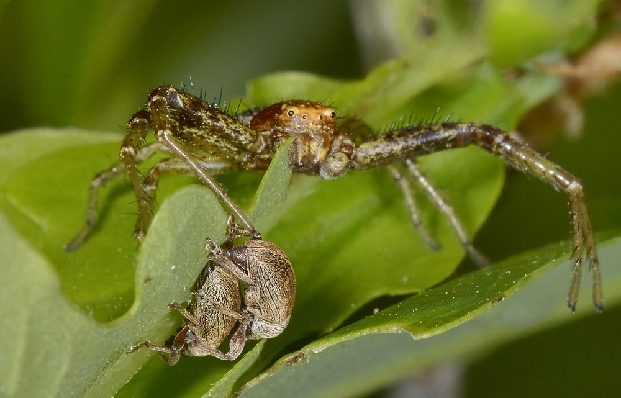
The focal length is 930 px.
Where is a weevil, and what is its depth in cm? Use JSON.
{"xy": [258, 288], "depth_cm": 2.1}
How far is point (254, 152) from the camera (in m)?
0.024
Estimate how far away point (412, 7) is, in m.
0.028
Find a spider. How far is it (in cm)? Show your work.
Position in the image: (320, 156)
Opposite edges: (126, 138), (580, 194)
Size in the image = √((580 − 126)² + (194 − 138)²) = 457 px
Actual size ≈ 1.2 cm
Distance from the camera = focal length × actual size ÷ size in the image = 930 × 1.2 ÷ 457 = 2.4 cm
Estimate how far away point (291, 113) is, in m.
0.025
